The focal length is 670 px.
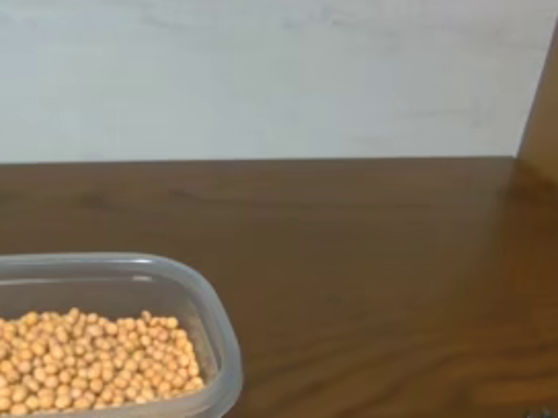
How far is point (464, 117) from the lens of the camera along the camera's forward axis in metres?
0.716

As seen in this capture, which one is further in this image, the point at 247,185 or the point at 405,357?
the point at 247,185

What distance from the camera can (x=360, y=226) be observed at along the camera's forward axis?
1.816ft

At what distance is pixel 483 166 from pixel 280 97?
0.220m

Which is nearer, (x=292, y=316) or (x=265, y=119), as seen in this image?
(x=292, y=316)

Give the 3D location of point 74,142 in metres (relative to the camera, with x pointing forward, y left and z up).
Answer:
(0.586, 0.184, 0.061)

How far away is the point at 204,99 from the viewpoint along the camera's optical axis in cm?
61.1

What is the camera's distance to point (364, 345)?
409mm

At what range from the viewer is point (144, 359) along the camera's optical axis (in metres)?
0.272

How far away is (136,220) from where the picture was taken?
1.677 ft

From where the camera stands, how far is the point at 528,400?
1.265 ft

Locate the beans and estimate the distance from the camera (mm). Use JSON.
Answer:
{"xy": [33, 367], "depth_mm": 256}

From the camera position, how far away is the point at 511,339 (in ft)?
1.438

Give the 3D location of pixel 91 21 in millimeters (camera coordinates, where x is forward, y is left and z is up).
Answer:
(547, 157, 156)

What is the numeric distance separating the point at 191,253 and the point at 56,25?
227 millimetres

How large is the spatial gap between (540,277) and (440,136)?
23.7 centimetres

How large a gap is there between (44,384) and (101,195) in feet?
1.020

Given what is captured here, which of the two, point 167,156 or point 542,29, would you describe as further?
point 542,29
